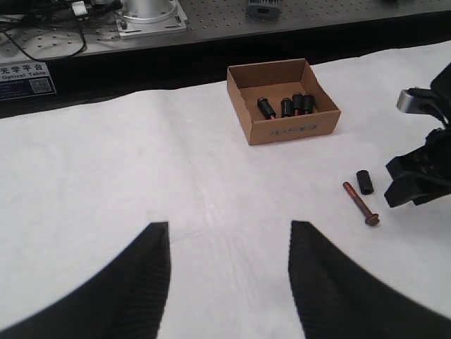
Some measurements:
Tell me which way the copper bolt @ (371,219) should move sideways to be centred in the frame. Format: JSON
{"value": "left"}
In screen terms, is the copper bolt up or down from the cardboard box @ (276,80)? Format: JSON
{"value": "down"}
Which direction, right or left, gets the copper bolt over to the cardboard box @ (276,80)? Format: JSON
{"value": "left"}
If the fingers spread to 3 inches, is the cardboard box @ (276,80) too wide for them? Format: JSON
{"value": true}
